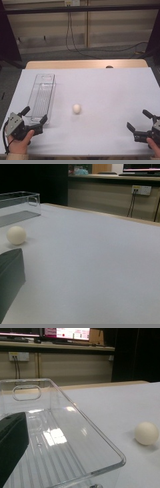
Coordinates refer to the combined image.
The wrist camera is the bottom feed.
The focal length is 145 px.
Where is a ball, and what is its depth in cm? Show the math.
Position in the image: (146, 433)
Edges: (146, 421), (146, 445)
Span in pixels = 445 - 421 = 24 px
Actual span: about 3.9 cm
Depth = focal length * actual span / span in pixels = 145 * 3.9 / 24 = 23.6 cm
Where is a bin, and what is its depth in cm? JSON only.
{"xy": [50, 435], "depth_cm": 25.2}
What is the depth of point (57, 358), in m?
1.49
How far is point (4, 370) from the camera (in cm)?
130.5
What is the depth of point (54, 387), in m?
0.28
